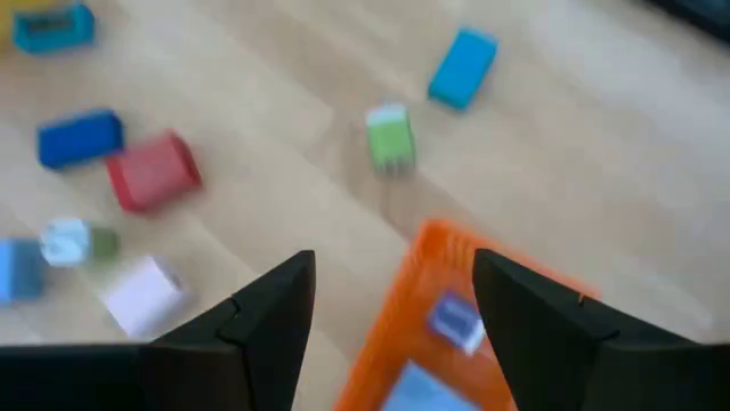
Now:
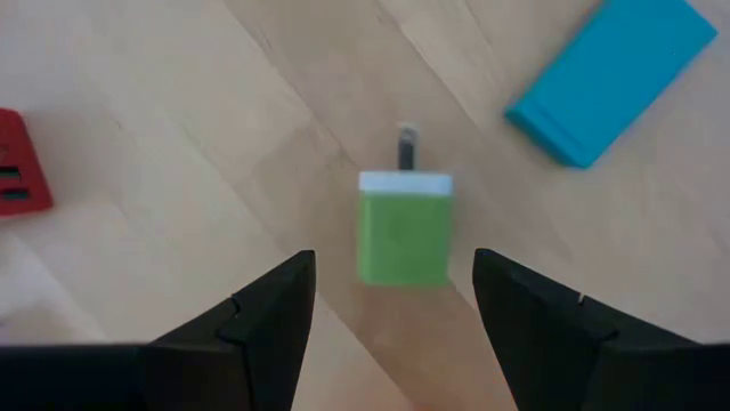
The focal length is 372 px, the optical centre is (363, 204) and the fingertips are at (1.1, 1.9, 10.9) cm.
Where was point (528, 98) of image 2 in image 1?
[435, 81]
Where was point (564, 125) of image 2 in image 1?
[451, 88]
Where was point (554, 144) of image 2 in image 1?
[449, 97]
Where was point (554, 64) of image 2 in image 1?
[441, 66]
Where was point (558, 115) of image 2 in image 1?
[448, 84]
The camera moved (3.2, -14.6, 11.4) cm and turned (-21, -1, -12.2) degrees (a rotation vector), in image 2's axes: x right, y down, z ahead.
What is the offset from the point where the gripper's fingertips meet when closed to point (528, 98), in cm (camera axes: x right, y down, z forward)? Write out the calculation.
Match in image 1: (435, 81)
Lens distortion: small
Corrected for the turn = (435, 81) rotated by (21, 1, 12.2) degrees = (505, -75)
Shift in y = -75 - 98 = -173 px
Pixels from centre = -75 - 204 = -279 px
Depth = (focal length · move down - pixels from centre · move ahead) / shift = (372 · (-14.6) - (-279) · 11.4) / (-173) = (-5431.2 - (-3180.6)) / (-173) = -2250.6 / (-173) = 13.0 cm
Right of the camera = (x - centre x) · depth / focal length = (528 - 363) · 13.0 / 372 = 5.8 cm
Down from the camera = (y - centre y) · depth / focal length = (98 - 204) · 13.0 / 372 = -3.7 cm
From the fingertips = (right, down, depth) - fingertips = (5.8, -3.7, 13.0) - (1.1, 1.9, 10.9) = (4.7, -5.6, 2.1) cm
Between the fingers? no
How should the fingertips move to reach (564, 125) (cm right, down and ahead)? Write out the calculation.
Match in image 1: (451, 88)
Lens distortion: small
Corrected for the turn = (451, 88) rotated by (21, 1, 12.2) degrees = (520, -61)
Shift in y = -61 - 125 = -186 px
Pixels from centre = -61 - 204 = -265 px
Depth = (focal length · move down - pixels from centre · move ahead) / shift = (372 · (-14.6) - (-265) · 11.4) / (-186) = (-5431.2 - (-3021)) / (-186) = -2410.2 / (-186) = 13.0 cm
Right of the camera = (x - centre x) · depth / focal length = (564 - 363) · 13.0 / 372 = 7.0 cm
Down from the camera = (y - centre y) · depth / focal length = (125 - 204) · 13.0 / 372 = -2.8 cm
From the fingertips = (right, down, depth) - fingertips = (7.0, -2.8, 13.0) - (1.1, 1.9, 10.9) = (5.9, -4.7, 2.1) cm
Between the fingers? no
